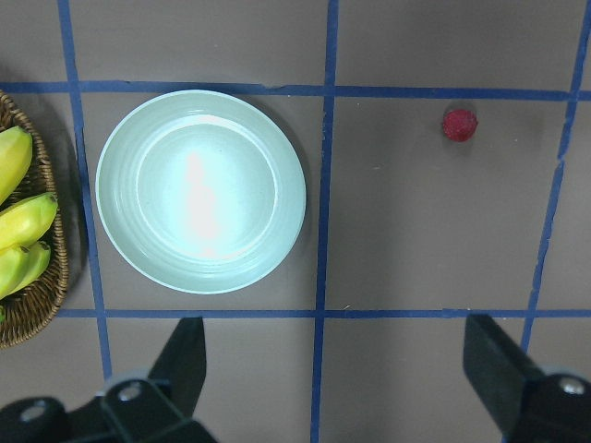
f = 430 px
From the lens, the surface at [141, 149] is about 0.406 metres away.
From the lens, the surface at [507, 427] is about 0.108 metres away.
From the lens, the surface at [262, 422] is about 0.514 metres away.
From the lens, the surface at [275, 164] is about 0.415 metres away.
From the lens, the surface at [164, 340] is about 0.477 metres away.
From the lens, the surface at [316, 51] is about 0.396 metres away.
The range from the camera to the surface at [446, 254] is 0.459 metres.
The distance separating the surface at [275, 164] and the surface at [316, 51] is roughly 0.110 metres.
